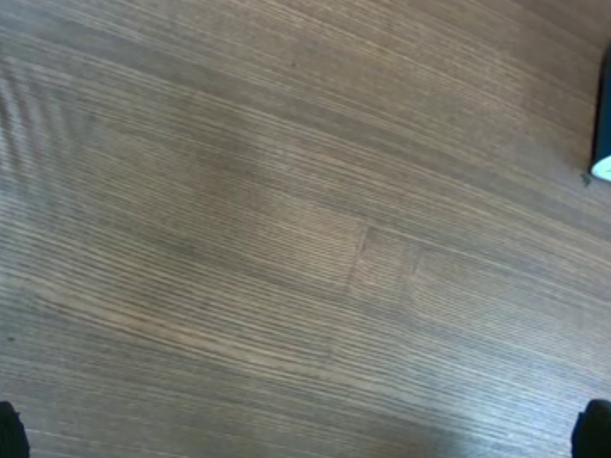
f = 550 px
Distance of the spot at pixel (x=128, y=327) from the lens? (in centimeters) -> about 28.6 centimeters
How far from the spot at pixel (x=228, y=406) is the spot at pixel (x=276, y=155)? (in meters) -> about 0.142 meters
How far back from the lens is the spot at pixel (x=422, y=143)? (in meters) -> about 0.352 meters
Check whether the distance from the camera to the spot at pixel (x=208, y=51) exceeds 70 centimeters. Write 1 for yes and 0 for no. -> 0
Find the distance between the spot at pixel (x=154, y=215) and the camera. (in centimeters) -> about 29.7 centimeters
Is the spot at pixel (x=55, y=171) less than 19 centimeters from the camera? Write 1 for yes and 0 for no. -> 0
